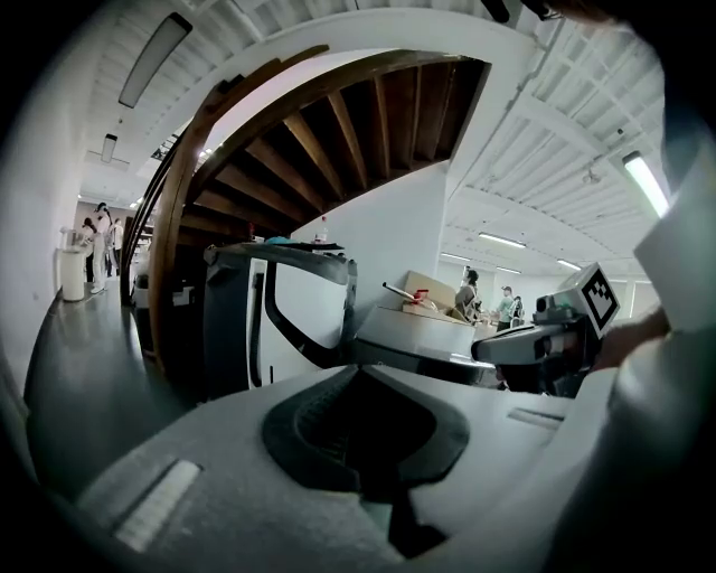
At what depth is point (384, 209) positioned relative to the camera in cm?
183.6

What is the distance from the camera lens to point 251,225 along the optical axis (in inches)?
54.59

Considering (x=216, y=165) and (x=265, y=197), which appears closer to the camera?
(x=216, y=165)

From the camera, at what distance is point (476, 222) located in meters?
3.309

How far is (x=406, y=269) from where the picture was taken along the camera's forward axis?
6.178 feet

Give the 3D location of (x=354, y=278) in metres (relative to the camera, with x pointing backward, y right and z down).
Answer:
(-1.573, -0.028, -0.051)

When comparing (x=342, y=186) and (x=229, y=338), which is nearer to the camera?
(x=229, y=338)

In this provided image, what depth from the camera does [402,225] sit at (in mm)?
1836

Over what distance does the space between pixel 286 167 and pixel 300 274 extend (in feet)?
3.504

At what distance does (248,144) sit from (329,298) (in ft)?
3.304

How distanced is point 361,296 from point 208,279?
60.91 inches

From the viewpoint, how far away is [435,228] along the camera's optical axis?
1.805 meters

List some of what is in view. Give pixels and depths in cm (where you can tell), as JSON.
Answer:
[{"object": "white machine", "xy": [284, 318], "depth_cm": 62.9}, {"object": "wooden staircase", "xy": [326, 122]}, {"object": "corridor", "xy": [94, 336]}]

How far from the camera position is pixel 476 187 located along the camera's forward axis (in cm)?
211.7

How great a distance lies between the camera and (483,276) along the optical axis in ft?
19.442

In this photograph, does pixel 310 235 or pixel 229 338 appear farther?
pixel 310 235

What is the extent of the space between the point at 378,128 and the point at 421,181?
96.9 cm

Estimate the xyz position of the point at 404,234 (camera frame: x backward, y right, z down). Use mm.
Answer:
(-1844, 539, -560)
